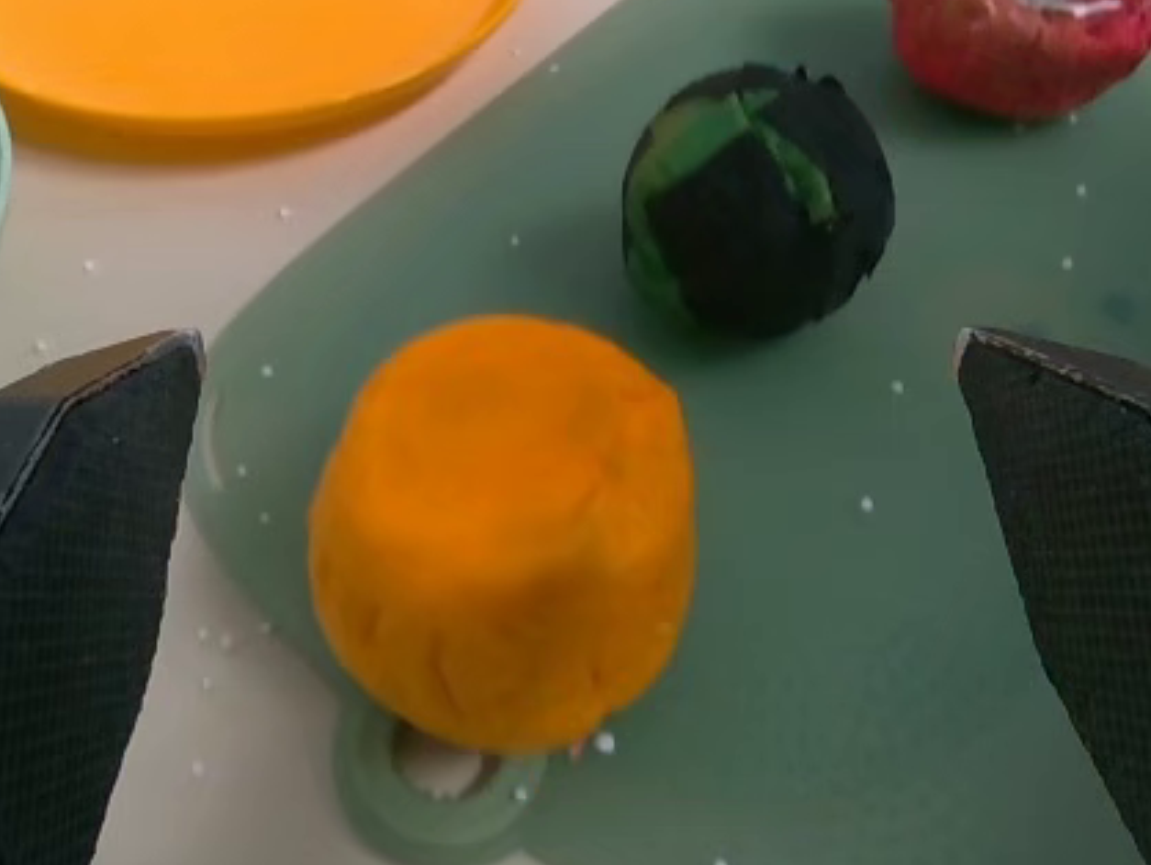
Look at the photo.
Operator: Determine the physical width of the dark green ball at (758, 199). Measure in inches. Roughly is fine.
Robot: 2
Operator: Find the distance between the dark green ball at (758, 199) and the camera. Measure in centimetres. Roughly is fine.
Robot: 22
